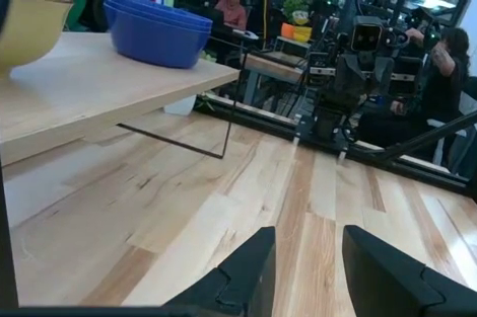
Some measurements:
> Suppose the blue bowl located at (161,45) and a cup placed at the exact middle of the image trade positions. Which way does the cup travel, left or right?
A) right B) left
B
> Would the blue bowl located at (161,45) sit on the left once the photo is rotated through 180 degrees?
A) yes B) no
B
